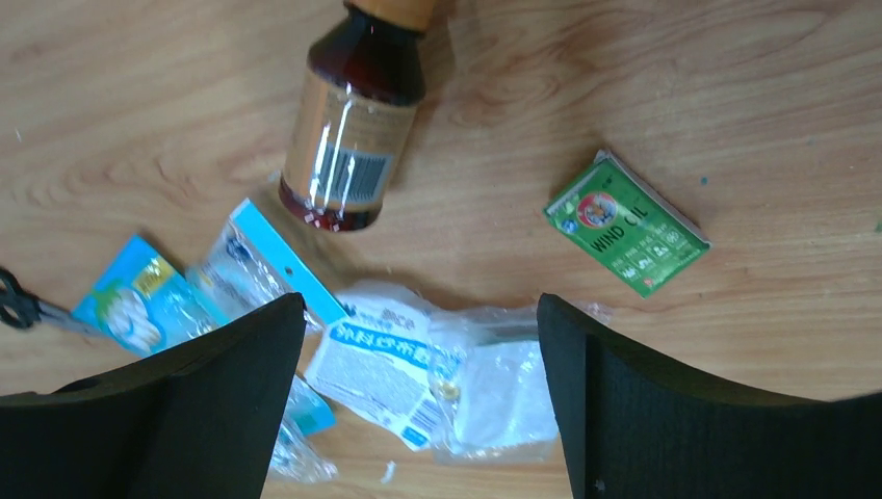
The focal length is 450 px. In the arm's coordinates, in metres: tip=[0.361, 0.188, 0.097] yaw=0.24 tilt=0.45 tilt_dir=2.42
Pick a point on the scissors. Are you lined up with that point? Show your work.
Scissors: pixel (26, 311)
Where the gripper would land: (467, 215)
Offset right in the image ≈ -0.341 m
Offset up in the image ≈ -0.119 m
Image right, in the arm's axes = (cos(yaw), sin(yaw)) = (cos(0.24), sin(0.24)) = (0.971, 0.238)
Image up, in the arm's axes = (-sin(yaw), cos(yaw)) = (-0.238, 0.971)
Move = offset right × image right + offset up × image up = -0.341 × (0.971, 0.238) + (-0.119) × (-0.238, 0.971) = (-0.303, -0.197) m
Goal = tip + move = (0.361, 0.188) + (-0.303, -0.197) = (0.058, -0.009) m
Distance to move = √((-0.303)² + (-0.197)²) = 0.361 m
Lined up (within 0.02 m)? 0.361 ≥ 0.02, so no
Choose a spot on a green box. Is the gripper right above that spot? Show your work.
Green box: pixel (607, 212)
Where the gripper would land: (467, 215)
Offset right in the image ≈ 0.060 m
Offset up in the image ≈ 0.017 m
Image right, in the arm's axes = (cos(yaw), sin(yaw)) = (cos(0.24), sin(0.24)) = (0.971, 0.238)
Image up, in the arm's axes = (-sin(yaw), cos(yaw)) = (-0.238, 0.971)
Move = offset right × image right + offset up × image up = 0.060 × (0.971, 0.238) + 0.017 × (-0.238, 0.971) = (0.054, 0.031) m
Goal = tip + move = (0.361, 0.188) + (0.054, 0.031) = (0.415, 0.219) m
Distance to move = √(0.054² + 0.031²) = 0.062 m
Lined up (within 0.02 m)? 0.062 ≥ 0.02, so no
